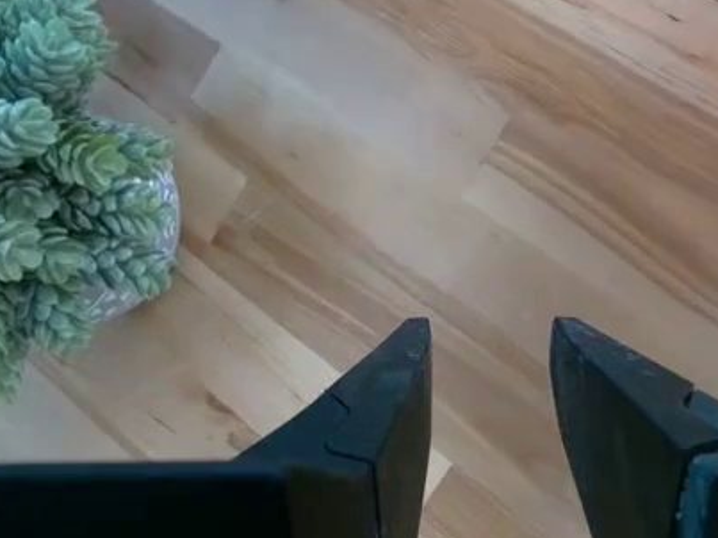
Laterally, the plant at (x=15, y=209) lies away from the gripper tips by 0.137 meters to the left.
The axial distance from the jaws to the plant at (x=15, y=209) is 0.065 meters.
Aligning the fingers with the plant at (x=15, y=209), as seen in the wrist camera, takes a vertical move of 0.005 meters up.
